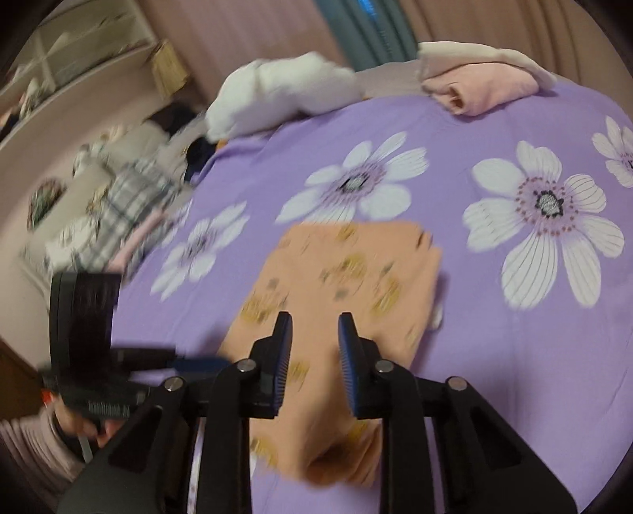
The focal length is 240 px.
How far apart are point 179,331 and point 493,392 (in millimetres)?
371

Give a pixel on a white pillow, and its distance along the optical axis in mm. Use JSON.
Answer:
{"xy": [285, 91], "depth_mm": 438}

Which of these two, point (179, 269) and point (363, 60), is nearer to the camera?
point (179, 269)

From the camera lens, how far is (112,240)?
2.269 ft

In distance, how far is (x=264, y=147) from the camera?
22.98 inches

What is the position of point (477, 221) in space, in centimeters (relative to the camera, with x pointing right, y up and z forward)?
(16.9, 4.0, 21.4)

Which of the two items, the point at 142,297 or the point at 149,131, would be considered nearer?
the point at 142,297

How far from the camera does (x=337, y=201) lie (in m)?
0.356

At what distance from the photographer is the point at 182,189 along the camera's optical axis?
3.116ft

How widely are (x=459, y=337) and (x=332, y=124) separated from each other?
0.492 metres

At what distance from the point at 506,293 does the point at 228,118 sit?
2.250 feet

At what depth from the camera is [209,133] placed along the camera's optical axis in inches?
27.48

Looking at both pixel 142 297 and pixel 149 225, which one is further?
pixel 149 225

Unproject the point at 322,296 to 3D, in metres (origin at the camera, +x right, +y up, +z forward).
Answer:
(0.004, -0.033, 0.213)

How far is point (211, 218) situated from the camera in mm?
538

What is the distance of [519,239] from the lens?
176 millimetres

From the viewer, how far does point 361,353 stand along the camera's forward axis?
8.9 cm

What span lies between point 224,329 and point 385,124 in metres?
0.452
